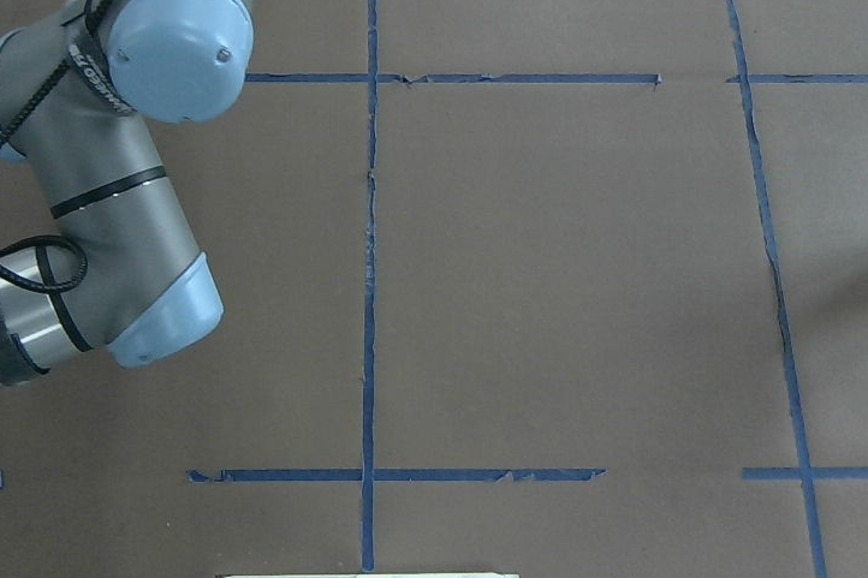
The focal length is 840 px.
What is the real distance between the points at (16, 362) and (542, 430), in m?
0.467
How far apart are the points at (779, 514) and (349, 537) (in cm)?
38.2
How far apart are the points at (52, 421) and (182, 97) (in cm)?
43.6
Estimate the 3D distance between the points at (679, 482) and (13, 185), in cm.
70.2
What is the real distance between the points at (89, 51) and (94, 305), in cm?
15.3
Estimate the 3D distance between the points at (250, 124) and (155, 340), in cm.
39.6
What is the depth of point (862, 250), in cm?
83.2
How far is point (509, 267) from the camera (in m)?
0.825
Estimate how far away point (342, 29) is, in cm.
92.0
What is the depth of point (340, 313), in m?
0.810
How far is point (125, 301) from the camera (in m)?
0.512
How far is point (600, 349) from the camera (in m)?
0.797
